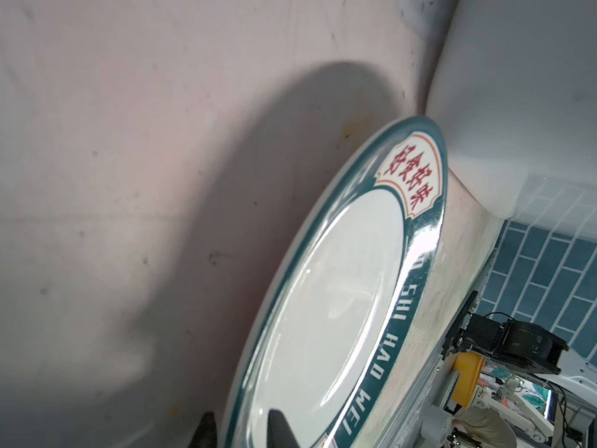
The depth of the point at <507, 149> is 14.6 cm.
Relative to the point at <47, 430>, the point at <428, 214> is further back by 12.5 cm.
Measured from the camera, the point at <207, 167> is 6.3 cm away.
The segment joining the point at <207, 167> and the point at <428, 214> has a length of 14.1 cm.
